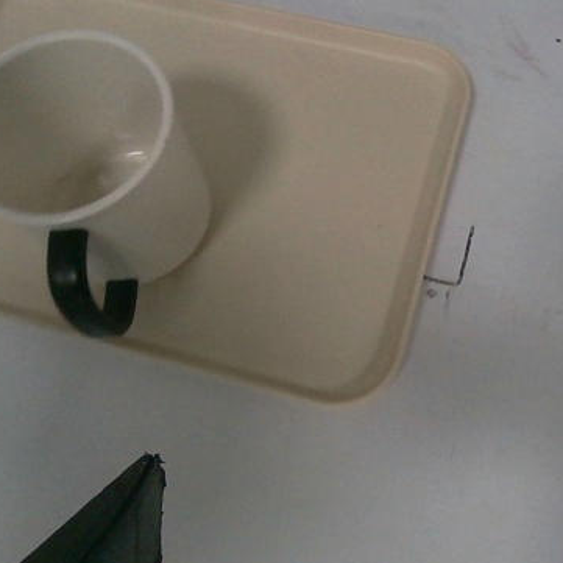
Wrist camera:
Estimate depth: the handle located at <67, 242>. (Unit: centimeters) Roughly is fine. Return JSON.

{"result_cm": 25}

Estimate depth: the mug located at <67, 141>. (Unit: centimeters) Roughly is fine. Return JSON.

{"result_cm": 31}

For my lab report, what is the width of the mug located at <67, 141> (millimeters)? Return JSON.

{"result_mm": 80}

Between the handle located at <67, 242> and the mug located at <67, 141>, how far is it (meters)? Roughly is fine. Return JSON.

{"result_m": 0.09}

